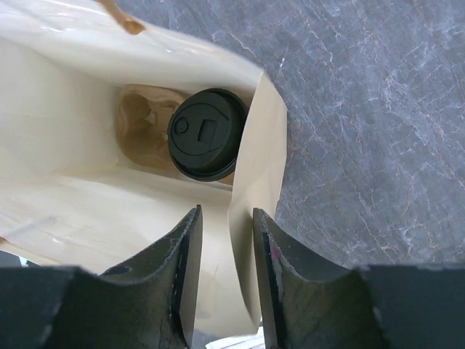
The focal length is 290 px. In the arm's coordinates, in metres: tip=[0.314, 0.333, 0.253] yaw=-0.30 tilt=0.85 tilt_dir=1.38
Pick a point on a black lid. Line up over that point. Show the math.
Black lid: pixel (205, 126)
Where the gripper would land: (252, 186)
Gap right in the picture ≈ -0.034 m
Gap up in the picture ≈ 0.062 m
Picture right, in the arm's axes = (cos(yaw), sin(yaw)) = (cos(-0.30), sin(-0.30)) = (0.955, -0.296)
Picture up, in the arm's axes = (-sin(yaw), cos(yaw)) = (0.296, 0.955)
Move = gap right × picture right + gap up × picture up = -0.034 × (0.955, -0.296) + 0.062 × (0.296, 0.955) = (-0.014, 0.069) m
New position = tip + move = (0.314, 0.333) + (-0.014, 0.069) = (0.300, 0.402) m
Length of the move = √((-0.014)² + 0.069²) = 0.070 m
Lined up before the move (within 0.02 m)? 0.070 ≥ 0.02, so no
